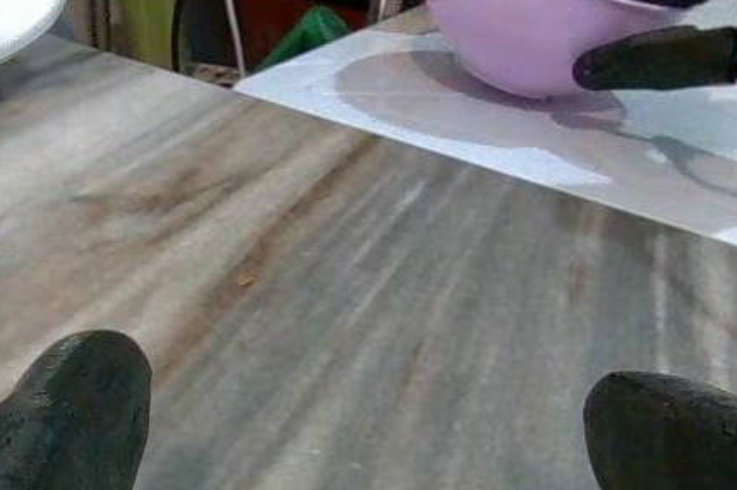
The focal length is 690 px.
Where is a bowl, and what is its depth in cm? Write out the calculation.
Position in the image: (525, 14)
Endpoints: (431, 12), (681, 12)
Span in the image = 681 - 431 = 250 px
True span ≈ 11.4 cm
Distance from the camera = focal length * true span / span in the image = 690 * 11.4 / 250 = 31.5 cm
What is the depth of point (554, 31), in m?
0.310
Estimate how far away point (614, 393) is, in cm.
9.8
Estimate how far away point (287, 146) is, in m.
0.298
